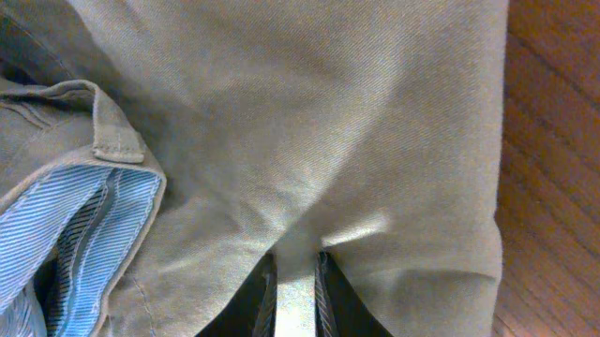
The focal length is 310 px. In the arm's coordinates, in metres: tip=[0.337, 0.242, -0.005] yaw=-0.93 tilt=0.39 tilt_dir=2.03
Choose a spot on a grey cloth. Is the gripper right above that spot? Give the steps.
Grey cloth: at (311, 107)
Where the gripper would land: (303, 267)
Offset right in the image ≈ 0.002 m
Offset up in the image ≈ 0.052 m
Image right, in the arm's axes = (cos(yaw), sin(yaw)) = (cos(-0.93), sin(-0.93)) = (0.598, -0.802)
Image up, in the arm's axes = (-sin(yaw), cos(yaw)) = (0.802, 0.598)
Move = offset right × image right + offset up × image up = 0.002 × (0.598, -0.802) + 0.052 × (0.802, 0.598) = (0.043, 0.029) m
Goal = tip + move = (0.337, 0.242) + (0.043, 0.029) = (0.380, 0.271) m
Length of the move = √(0.043² + 0.029²) = 0.052 m
Lined up (within 0.02 m)? 0.052 ≥ 0.02, so no
